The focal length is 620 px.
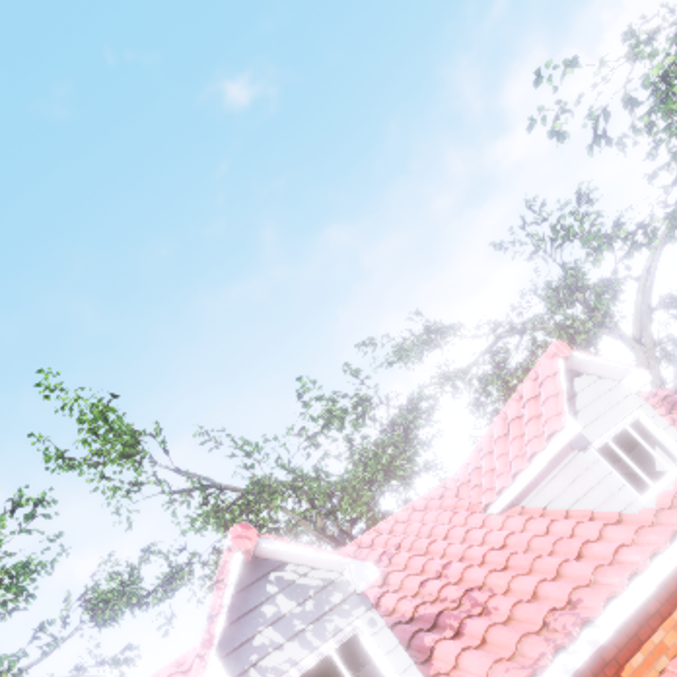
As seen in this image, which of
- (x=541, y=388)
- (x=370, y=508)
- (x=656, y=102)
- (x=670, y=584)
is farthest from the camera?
(x=370, y=508)

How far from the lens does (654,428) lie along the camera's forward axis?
32.7ft

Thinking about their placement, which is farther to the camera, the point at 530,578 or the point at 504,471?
the point at 504,471

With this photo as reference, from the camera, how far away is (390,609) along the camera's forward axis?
362 inches

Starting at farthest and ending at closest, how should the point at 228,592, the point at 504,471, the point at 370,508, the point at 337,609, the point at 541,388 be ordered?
the point at 370,508 > the point at 504,471 > the point at 541,388 > the point at 337,609 > the point at 228,592

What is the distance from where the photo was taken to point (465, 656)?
23.5ft

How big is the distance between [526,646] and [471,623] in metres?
0.99

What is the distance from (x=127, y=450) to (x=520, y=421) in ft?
42.4

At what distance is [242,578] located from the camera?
23.2ft

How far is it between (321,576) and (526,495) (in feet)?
15.5

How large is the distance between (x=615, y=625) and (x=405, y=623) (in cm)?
287

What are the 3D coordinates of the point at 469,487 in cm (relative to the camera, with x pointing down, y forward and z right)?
(307, 1251, 269)

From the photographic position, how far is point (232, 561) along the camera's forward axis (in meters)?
6.86

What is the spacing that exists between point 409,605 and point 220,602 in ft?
11.3

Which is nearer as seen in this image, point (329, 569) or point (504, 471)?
point (329, 569)

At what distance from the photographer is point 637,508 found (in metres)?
8.86

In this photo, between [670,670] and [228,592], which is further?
[670,670]

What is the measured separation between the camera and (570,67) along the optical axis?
782 centimetres

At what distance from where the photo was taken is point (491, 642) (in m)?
7.33

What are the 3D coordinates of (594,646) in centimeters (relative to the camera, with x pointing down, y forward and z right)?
(348, 680, 288)

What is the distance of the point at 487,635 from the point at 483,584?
1.38 meters

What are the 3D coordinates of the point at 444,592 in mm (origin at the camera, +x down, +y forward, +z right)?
(3739, 8916, 1558)

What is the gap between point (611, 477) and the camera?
9119 millimetres
